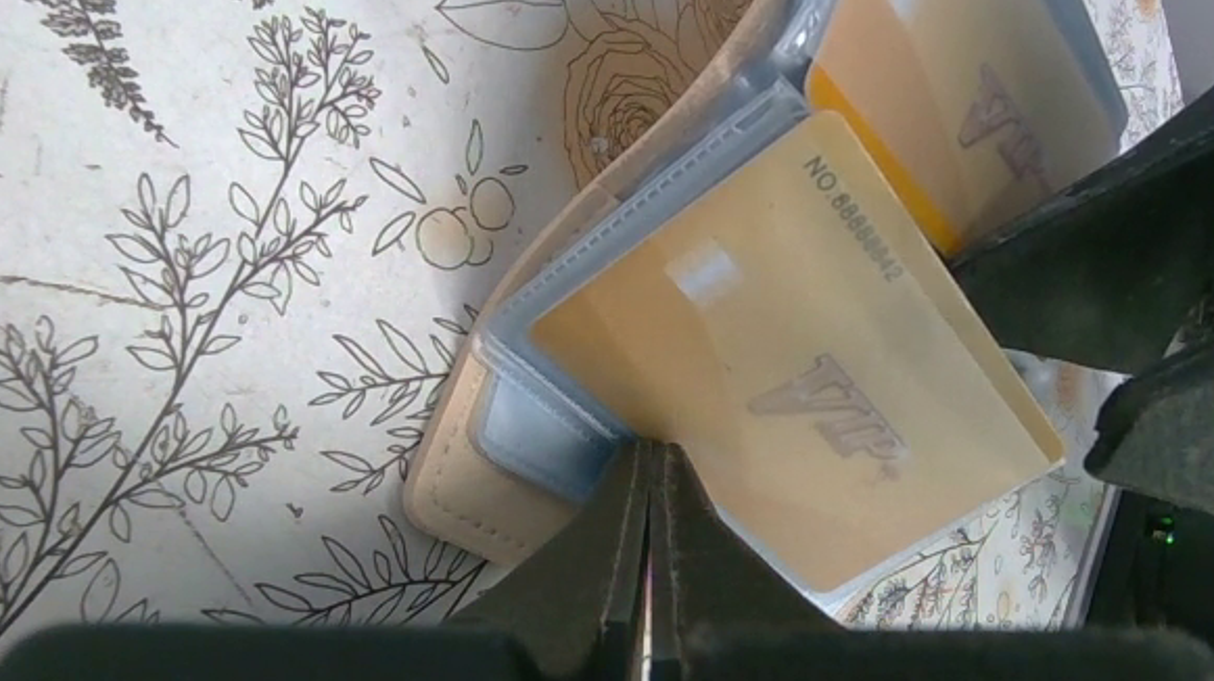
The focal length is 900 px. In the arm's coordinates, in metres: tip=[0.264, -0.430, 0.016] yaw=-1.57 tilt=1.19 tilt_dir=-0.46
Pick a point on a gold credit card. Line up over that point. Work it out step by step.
Gold credit card: at (780, 343)
Where the gripper would land: (616, 456)
Offset right in the picture: about 0.002 m
Offset up in the picture: about 0.017 m
Picture right, in the arm's axes = (cos(yaw), sin(yaw)) = (cos(-1.57), sin(-1.57)) = (0.001, -1.000)
Picture up, in the arm's axes = (-sin(yaw), cos(yaw)) = (1.000, 0.001)
Move = offset right * picture right + offset up * picture up = 0.002 * (0.001, -1.000) + 0.017 * (1.000, 0.001) = (0.017, -0.002) m
Target = tip + move = (0.264, -0.430) + (0.017, -0.002) = (0.281, -0.432) m
Distance to move = sqrt(0.017^2 + (-0.002)^2) = 0.017 m
Lined up to begin with (within 0.02 m)? 0.017 < 0.02, so yes
